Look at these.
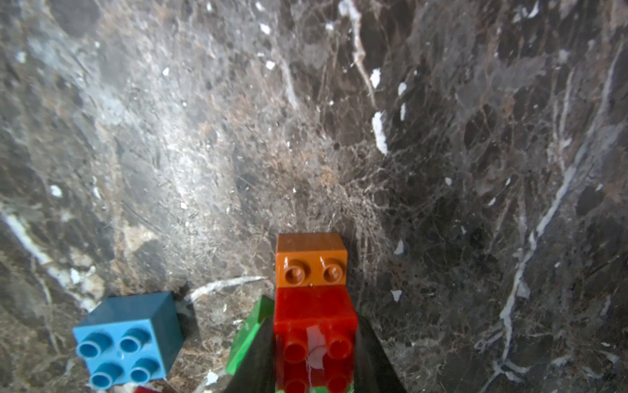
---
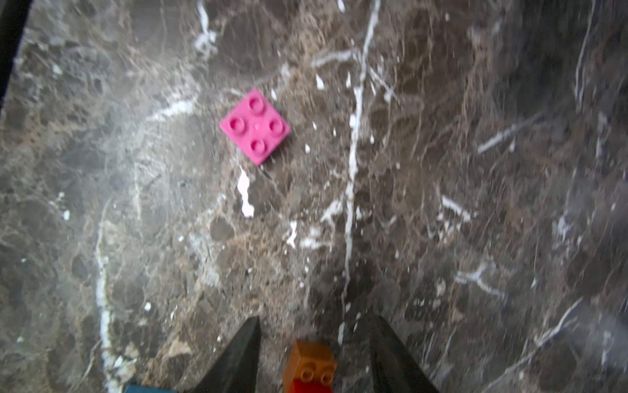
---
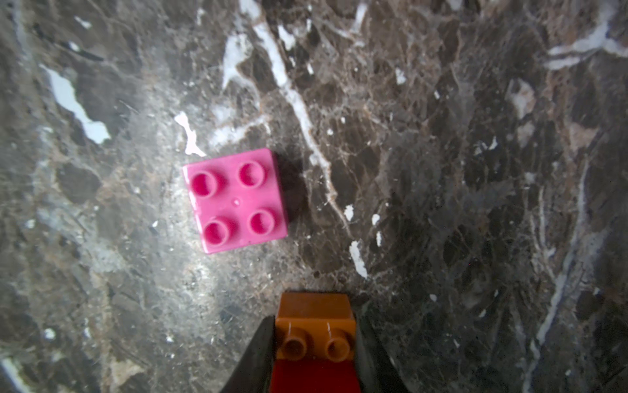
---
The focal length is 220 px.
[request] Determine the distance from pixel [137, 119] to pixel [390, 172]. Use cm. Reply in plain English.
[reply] 11.2 cm
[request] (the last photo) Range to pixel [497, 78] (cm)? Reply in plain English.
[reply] Approximately 10.0 cm.
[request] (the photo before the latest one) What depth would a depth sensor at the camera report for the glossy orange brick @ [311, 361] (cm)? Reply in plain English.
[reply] It's 16.4 cm away.
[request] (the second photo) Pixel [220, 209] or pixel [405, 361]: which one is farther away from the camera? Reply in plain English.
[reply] The more distant is pixel [220, 209].
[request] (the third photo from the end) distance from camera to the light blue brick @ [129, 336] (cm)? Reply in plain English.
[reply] Roughly 9.3 cm from the viewpoint.
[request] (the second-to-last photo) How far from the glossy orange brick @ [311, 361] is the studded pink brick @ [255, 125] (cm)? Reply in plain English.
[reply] Close to 16.0 cm.
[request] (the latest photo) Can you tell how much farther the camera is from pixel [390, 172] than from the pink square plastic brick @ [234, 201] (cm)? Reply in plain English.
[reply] Roughly 2.2 cm.
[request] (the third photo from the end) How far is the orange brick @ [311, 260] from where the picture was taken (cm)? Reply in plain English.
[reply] About 9.7 cm from the camera.
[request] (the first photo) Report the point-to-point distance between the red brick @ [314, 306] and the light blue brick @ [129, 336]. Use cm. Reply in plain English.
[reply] The distance is about 8.0 cm.
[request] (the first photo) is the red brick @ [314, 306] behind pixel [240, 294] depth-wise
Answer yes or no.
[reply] no
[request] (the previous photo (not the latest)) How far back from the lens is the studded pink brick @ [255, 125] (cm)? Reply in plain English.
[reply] Somewhere near 13.6 cm.
